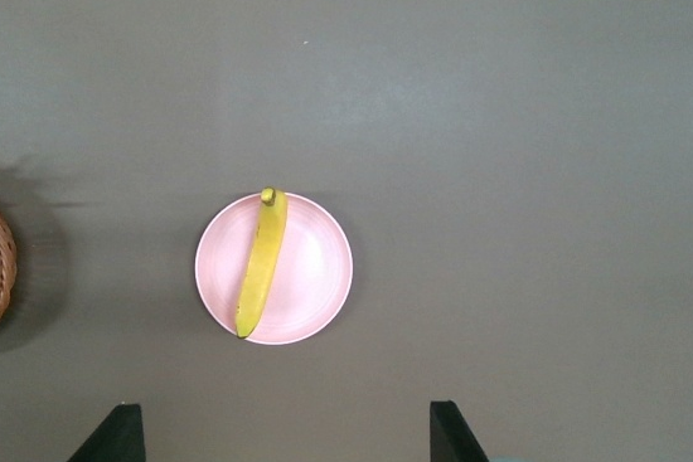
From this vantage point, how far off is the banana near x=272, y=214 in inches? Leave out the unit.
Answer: 23.3
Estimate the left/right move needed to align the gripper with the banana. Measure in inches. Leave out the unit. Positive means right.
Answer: -1.6
